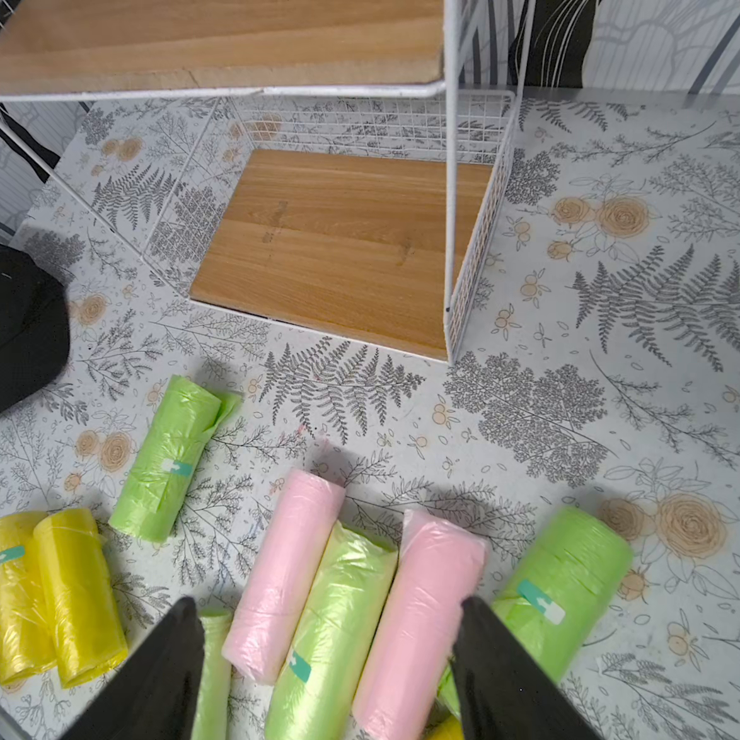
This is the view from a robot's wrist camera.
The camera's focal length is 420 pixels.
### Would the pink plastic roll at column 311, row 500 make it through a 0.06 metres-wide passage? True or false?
true

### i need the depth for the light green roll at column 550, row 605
about 0.261 metres

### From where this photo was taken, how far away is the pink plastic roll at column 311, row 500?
about 0.327 metres

